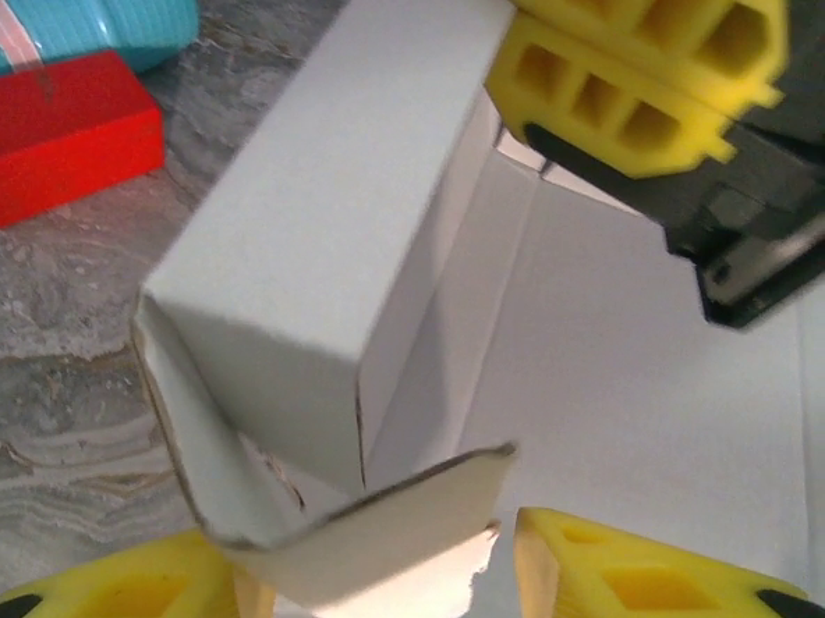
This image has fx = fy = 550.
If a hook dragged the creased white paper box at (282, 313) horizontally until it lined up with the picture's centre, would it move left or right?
right

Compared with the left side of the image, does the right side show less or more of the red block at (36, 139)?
less

